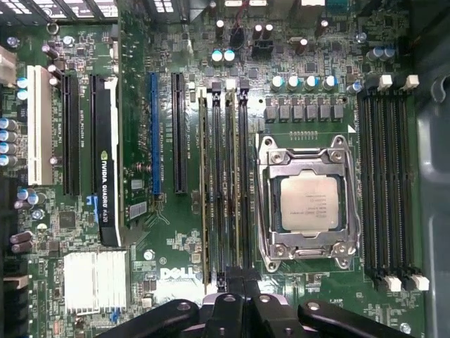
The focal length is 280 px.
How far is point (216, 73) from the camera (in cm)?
21.6
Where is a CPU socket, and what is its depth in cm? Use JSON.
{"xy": [308, 204], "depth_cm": 20.8}
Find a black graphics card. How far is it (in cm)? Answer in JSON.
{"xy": [105, 170], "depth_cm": 14.3}
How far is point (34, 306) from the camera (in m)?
0.21
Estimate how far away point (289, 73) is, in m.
0.22
